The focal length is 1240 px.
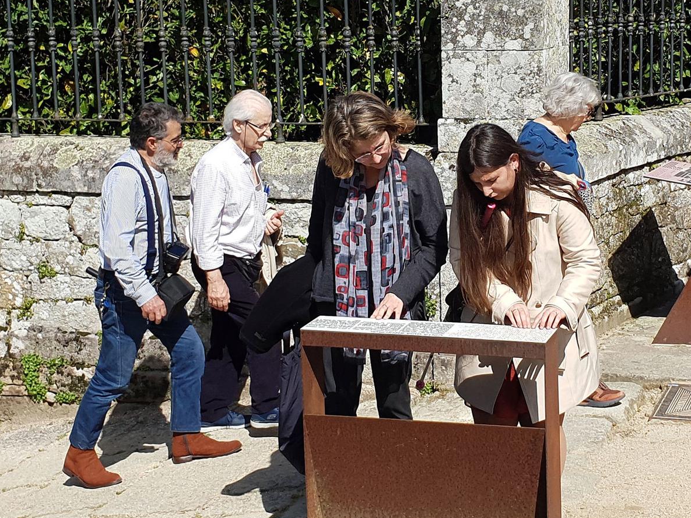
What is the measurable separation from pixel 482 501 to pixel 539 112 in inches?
114

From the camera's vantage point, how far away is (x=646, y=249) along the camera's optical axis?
7565 mm

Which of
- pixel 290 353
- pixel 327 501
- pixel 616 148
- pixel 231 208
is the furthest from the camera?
pixel 616 148

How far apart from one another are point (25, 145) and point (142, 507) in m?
2.78

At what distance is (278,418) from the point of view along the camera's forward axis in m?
5.64

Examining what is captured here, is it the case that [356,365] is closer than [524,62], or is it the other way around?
[356,365]

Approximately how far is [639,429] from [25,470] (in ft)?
10.4

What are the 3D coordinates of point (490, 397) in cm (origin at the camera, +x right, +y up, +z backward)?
(49, -47, -421)

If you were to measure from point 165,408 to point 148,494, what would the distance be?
5.23ft

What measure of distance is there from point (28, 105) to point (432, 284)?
9.78 feet

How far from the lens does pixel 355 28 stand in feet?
22.8

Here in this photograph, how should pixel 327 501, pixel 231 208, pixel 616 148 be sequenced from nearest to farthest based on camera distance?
pixel 327 501
pixel 231 208
pixel 616 148

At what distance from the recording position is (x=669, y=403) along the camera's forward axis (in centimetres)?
591

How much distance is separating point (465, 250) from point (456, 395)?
230 cm

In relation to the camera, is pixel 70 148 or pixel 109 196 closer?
pixel 109 196

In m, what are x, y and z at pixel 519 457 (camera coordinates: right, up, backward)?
(0.54, -0.61, -3.83)

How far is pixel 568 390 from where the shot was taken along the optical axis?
409 centimetres

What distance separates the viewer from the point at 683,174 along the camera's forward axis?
22.4ft

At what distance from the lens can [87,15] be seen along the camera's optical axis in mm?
7521

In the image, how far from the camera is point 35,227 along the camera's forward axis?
7269 millimetres

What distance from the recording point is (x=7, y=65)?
7.72 m

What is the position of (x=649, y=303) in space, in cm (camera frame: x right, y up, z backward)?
(188, -28, -763)

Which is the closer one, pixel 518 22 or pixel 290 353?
pixel 290 353
